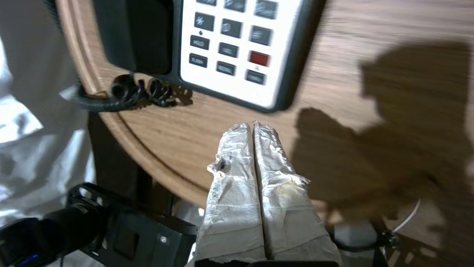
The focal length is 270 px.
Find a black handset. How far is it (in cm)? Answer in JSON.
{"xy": [221, 45], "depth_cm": 17.1}
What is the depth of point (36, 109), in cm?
55.5
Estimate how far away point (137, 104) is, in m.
0.221
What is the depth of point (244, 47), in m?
0.165
